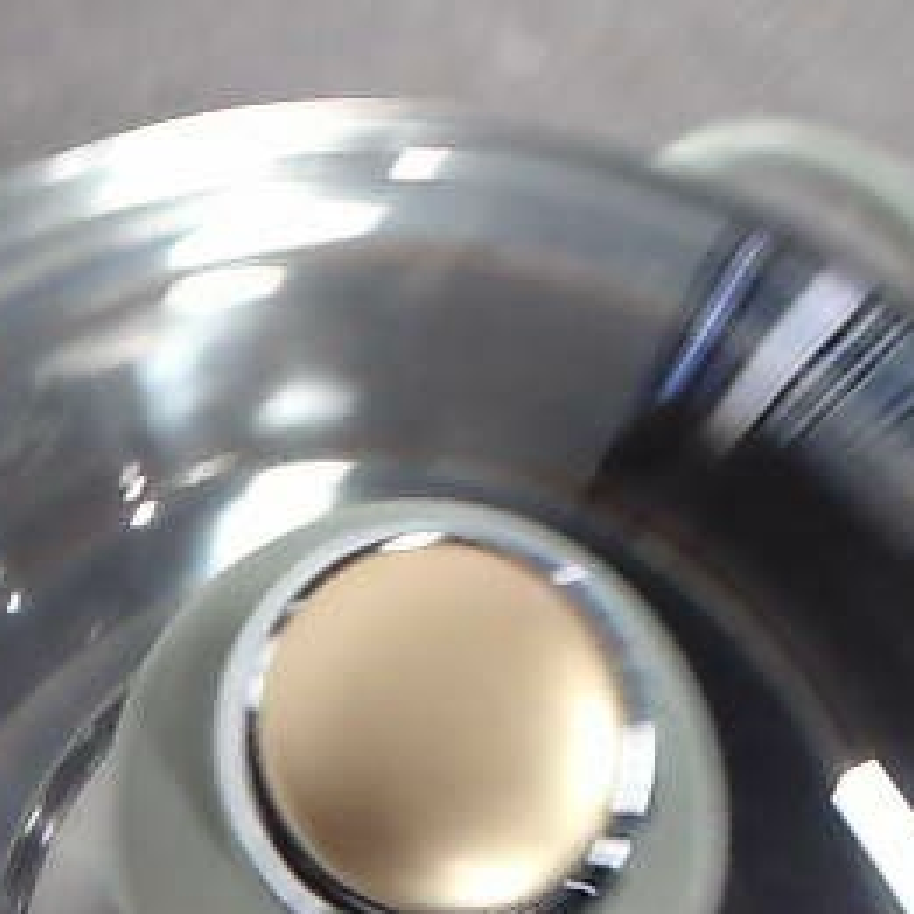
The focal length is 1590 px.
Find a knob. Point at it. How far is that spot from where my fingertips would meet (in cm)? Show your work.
Where the fingertips would meet: pixel (480, 546), depth ~ 13.3 cm
Knob: pixel (425, 782), depth ~ 16.7 cm
Forward = object depth - fingertip depth = 16.7 - 13.3 = 3.4 cm
Right of the fingertips ~ -0.6 cm
Down from the fingertips ~ 3.2 cm
Distance = sqrt(forward**2 + right**2 + down**2) = sqrt(3.4**2 + (-0.6)**2 + 3.2**2) = 4.7 cm
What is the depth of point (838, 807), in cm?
27.7
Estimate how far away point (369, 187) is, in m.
0.275
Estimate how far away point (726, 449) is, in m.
0.281
